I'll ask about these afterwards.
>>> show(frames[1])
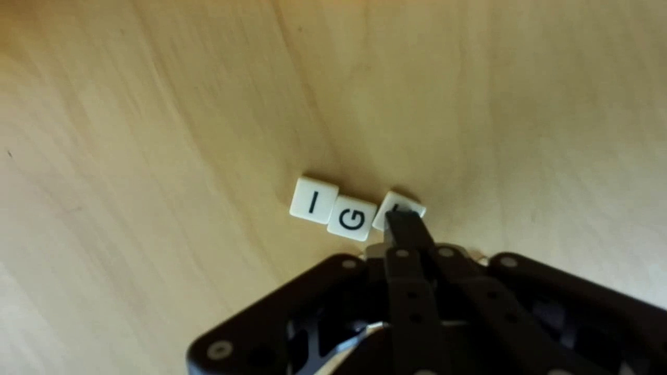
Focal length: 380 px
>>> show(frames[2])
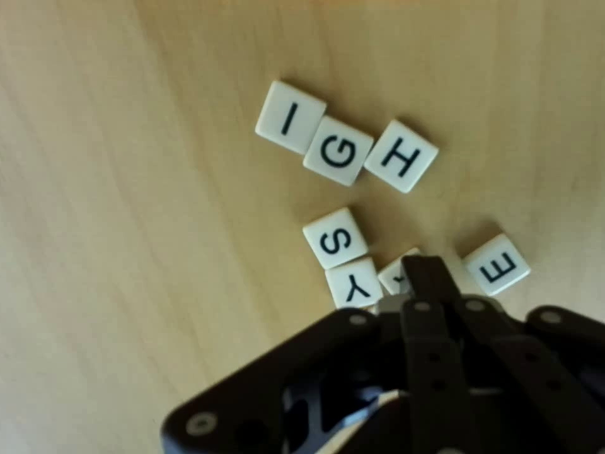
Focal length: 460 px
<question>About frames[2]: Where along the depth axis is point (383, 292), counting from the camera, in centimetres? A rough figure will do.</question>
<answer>18</answer>
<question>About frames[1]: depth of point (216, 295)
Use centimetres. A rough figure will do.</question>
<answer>20</answer>
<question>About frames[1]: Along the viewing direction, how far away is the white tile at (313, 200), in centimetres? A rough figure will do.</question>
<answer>17</answer>
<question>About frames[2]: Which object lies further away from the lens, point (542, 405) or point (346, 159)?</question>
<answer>point (346, 159)</answer>
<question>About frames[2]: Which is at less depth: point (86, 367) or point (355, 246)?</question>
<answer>point (355, 246)</answer>
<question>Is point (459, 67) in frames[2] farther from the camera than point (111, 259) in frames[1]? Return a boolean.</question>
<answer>false</answer>
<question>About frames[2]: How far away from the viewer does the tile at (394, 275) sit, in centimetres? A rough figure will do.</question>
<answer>17</answer>
